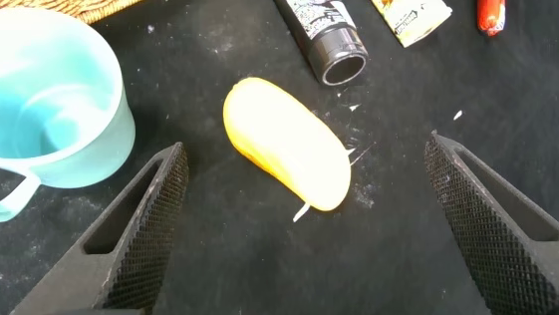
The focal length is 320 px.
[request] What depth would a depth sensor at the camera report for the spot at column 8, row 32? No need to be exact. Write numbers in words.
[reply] sixteen centimetres
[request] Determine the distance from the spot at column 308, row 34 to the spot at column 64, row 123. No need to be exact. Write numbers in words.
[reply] twenty-one centimetres
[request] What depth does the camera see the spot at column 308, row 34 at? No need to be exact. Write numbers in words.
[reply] twenty-eight centimetres
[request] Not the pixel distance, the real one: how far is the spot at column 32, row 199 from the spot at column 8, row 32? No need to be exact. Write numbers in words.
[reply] eleven centimetres
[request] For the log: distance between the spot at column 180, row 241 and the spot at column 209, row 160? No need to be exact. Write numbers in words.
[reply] seven centimetres
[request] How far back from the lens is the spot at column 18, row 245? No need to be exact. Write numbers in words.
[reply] twenty-one centimetres
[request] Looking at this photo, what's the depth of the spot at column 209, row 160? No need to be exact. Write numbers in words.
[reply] twenty-six centimetres
